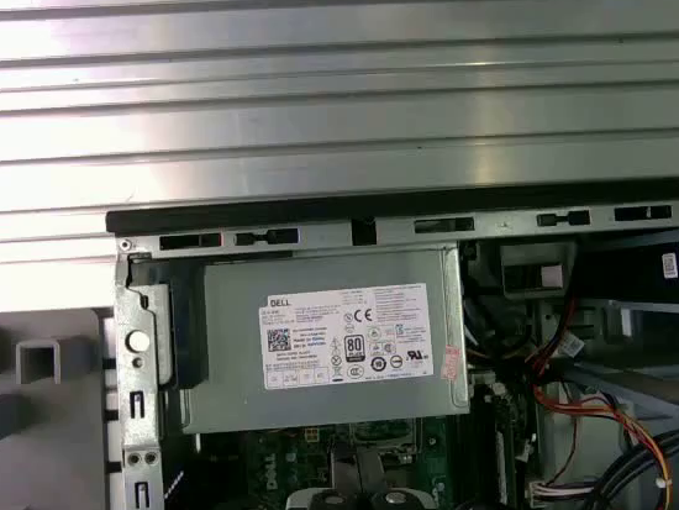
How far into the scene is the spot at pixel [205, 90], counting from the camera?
0.388 m

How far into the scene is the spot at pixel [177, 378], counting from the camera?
0.206 m

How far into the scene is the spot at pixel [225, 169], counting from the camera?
0.384 m

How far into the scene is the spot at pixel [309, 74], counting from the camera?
0.393 m

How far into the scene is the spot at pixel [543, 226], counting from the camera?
0.221 m

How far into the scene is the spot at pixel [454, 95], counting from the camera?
0.398 m

